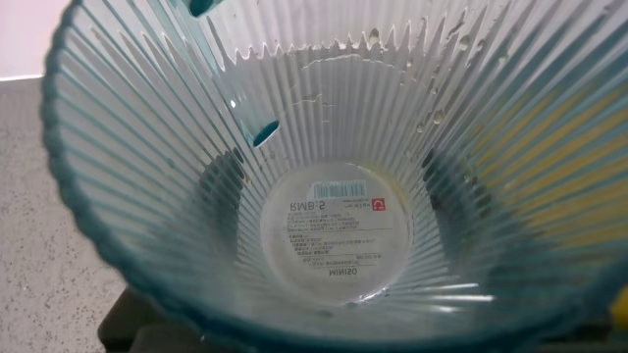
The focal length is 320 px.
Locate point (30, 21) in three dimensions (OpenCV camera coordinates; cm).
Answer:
(-31.8, -17.7, 36.0)

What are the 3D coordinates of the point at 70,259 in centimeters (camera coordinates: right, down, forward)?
(-27.7, 9.8, 36.6)

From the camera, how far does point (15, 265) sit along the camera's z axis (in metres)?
0.380

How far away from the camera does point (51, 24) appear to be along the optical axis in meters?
0.364

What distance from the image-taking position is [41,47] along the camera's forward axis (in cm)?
40.2

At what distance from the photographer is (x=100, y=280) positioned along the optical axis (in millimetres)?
350

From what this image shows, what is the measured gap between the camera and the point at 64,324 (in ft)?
1.131

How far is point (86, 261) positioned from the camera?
0.360 metres

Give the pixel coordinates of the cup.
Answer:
(334, 230)

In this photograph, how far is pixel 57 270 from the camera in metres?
0.365

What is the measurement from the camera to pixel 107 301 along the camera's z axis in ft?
1.119
